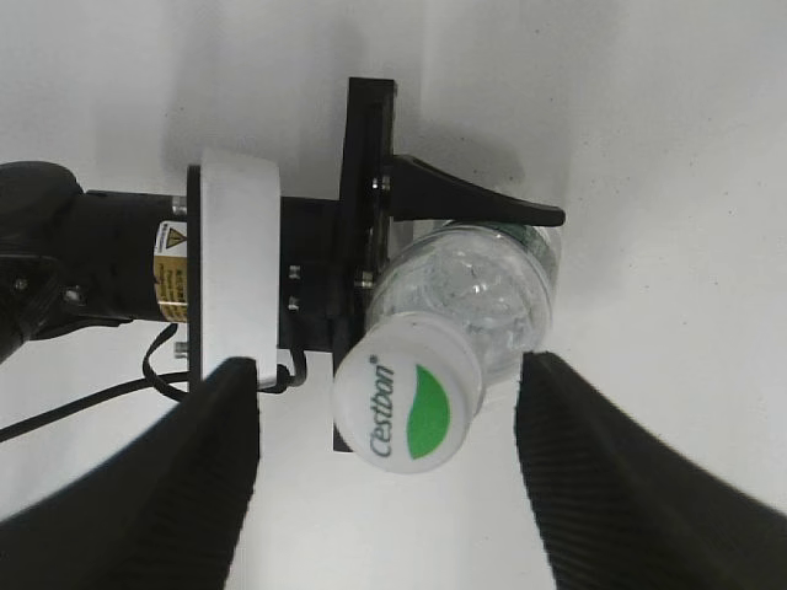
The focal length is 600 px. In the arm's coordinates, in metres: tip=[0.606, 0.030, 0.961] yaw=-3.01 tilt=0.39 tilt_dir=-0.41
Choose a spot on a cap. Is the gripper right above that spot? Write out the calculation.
Cap: at (412, 393)
Going straight down, the gripper lands at: (418, 361)
Error right in the image: about -0.001 m
Error up in the image: about -0.007 m
Image right, in the arm's axes = (cos(yaw), sin(yaw)) = (cos(-3.01), sin(-3.01)) = (-0.991, -0.131)
Image up, in the arm's axes = (-sin(yaw), cos(yaw)) = (0.131, -0.991)
Move = error right * image right + error up * image up = -0.001 * (-0.991, -0.131) + (-0.007) * (0.131, -0.991) = (0.000, 0.007) m
New position = tip + move = (0.606, 0.030) + (0.000, 0.007) = (0.606, 0.037) m
Distance to move = sqrt(0.000^2 + 0.007^2) = 0.007 m
Lined up (within 0.02 m)? 0.007 < 0.02, so yes
